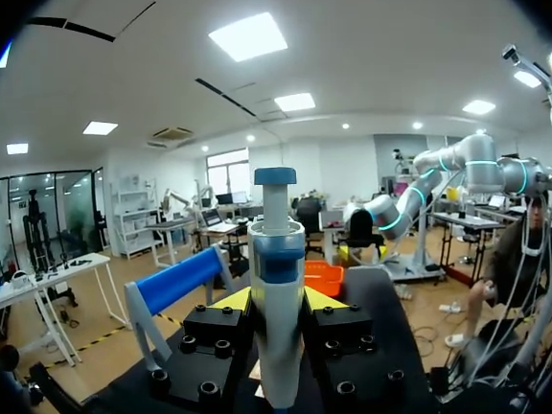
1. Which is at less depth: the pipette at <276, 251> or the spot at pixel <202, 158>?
the pipette at <276, 251>
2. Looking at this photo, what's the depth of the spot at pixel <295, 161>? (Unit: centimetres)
554.4 centimetres
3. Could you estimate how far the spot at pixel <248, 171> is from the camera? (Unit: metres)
5.995 metres
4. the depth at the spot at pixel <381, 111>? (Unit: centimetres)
336.7 centimetres
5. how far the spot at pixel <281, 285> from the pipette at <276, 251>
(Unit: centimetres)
1.4 centimetres
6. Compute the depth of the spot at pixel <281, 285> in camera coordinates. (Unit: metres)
0.075 metres
